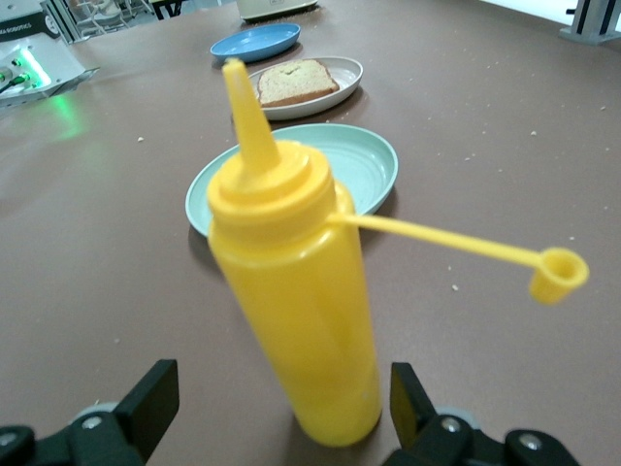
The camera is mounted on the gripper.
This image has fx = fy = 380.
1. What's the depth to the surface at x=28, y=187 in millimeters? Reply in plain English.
From the look of it, the surface at x=28, y=187 is 493 mm from the camera.
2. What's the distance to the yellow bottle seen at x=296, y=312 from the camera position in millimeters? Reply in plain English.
From the viewpoint of this photo, the yellow bottle seen at x=296, y=312 is 115 mm away.
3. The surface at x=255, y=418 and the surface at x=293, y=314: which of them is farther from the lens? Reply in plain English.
Between the surface at x=255, y=418 and the surface at x=293, y=314, the more distant from the lens is the surface at x=255, y=418.
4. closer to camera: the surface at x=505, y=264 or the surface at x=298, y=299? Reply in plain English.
Of the two, the surface at x=505, y=264 and the surface at x=298, y=299, the one nearest the camera is the surface at x=298, y=299.
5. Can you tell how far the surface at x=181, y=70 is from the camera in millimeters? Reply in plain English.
The camera is separated from the surface at x=181, y=70 by 808 mm.
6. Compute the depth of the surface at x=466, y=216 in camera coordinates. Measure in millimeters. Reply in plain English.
The distance between the camera and the surface at x=466, y=216 comes out to 301 mm.
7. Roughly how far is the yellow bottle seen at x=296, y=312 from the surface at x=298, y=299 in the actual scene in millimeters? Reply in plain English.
The segment joining the yellow bottle seen at x=296, y=312 and the surface at x=298, y=299 has a length of 6 mm.
